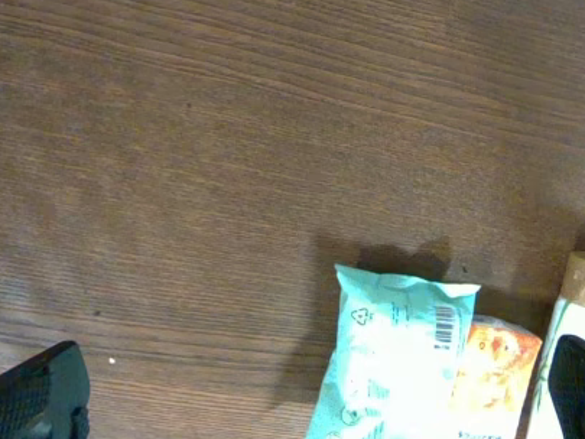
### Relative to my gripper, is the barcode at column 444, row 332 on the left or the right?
right

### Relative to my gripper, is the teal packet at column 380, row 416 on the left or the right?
right

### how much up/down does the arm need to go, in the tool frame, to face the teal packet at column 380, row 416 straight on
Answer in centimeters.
down: 14.1

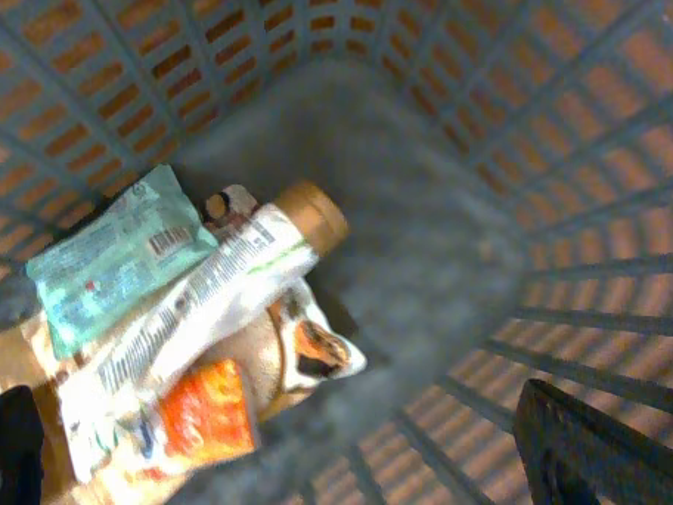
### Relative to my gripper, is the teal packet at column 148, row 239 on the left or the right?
left

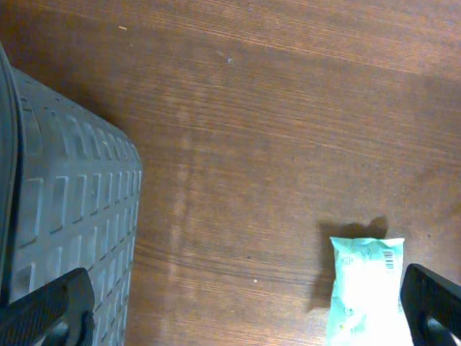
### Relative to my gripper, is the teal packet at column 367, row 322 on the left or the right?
right

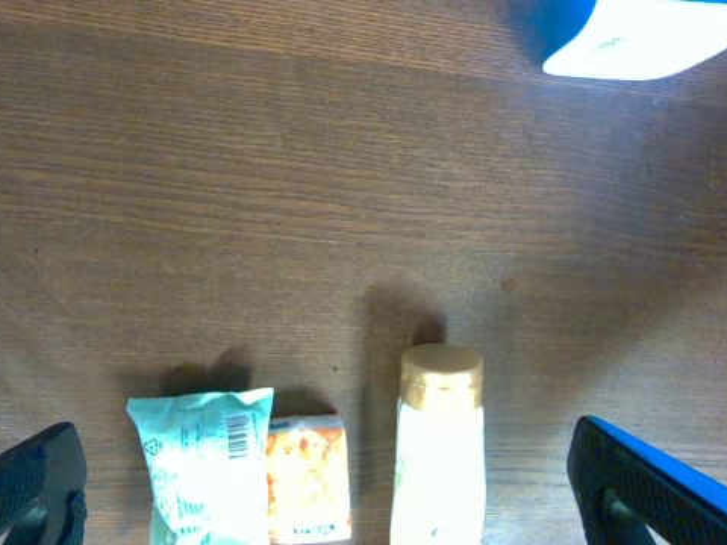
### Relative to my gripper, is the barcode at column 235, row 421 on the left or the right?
left

